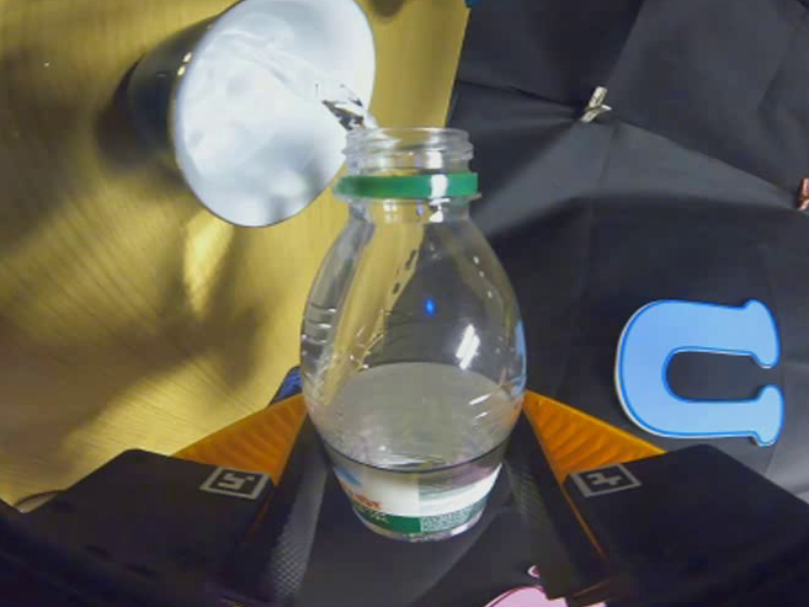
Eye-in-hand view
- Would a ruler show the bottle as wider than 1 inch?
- yes
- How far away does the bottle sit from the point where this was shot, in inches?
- 3.7 inches
